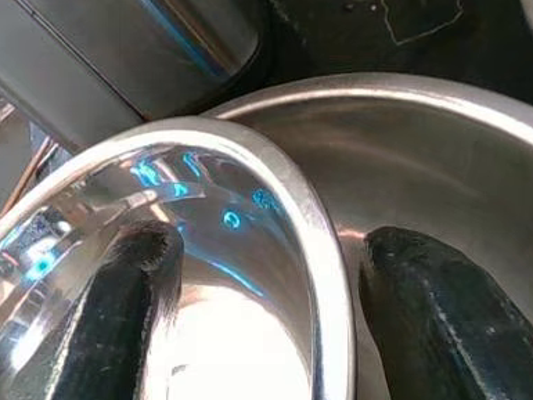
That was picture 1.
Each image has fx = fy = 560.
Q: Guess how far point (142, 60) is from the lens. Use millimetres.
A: 215 mm
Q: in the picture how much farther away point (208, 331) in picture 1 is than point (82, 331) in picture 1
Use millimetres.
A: 89 mm
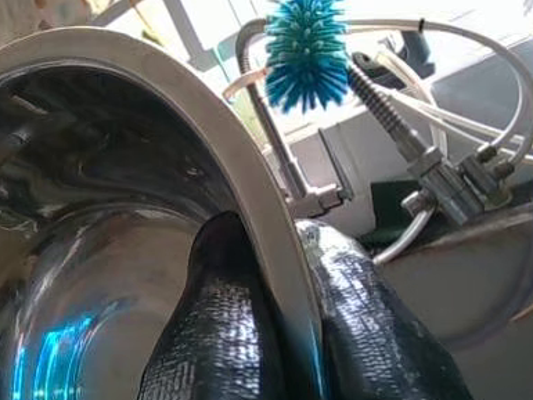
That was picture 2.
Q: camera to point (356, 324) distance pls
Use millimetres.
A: 65 mm
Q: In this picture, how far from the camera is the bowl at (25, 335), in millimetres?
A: 155 mm
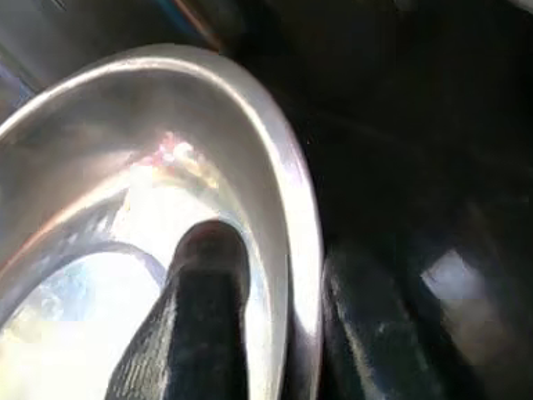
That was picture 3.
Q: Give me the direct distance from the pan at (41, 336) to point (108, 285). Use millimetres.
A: 33 mm
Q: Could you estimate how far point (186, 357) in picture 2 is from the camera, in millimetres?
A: 59 mm
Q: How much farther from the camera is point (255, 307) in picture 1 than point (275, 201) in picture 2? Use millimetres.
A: 72 mm
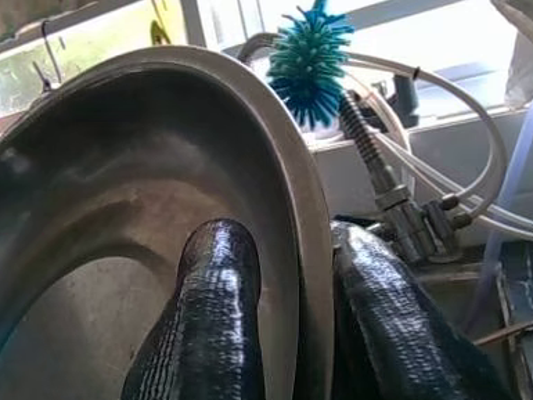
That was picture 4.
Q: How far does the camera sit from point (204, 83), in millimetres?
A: 142 mm
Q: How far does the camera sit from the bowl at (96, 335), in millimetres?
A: 168 mm
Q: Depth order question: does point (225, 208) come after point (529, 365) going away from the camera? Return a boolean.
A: false
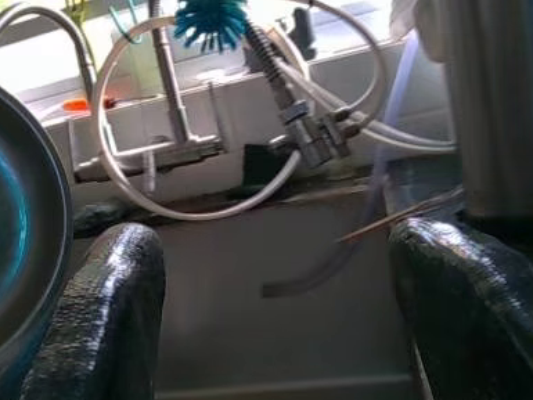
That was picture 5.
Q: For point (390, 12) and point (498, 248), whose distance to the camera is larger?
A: point (390, 12)
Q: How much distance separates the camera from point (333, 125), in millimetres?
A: 449 mm
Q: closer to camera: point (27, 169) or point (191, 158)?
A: point (27, 169)
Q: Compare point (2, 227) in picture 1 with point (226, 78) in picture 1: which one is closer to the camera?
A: point (2, 227) in picture 1
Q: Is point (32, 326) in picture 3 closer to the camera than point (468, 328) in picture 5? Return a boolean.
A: false
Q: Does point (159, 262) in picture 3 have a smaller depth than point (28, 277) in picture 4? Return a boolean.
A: true
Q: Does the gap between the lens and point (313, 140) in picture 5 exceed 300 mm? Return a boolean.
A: true
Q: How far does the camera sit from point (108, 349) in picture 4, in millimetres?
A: 161 mm
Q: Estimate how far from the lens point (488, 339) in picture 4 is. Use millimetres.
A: 373 mm
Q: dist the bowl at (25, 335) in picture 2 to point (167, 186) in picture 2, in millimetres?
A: 66 mm
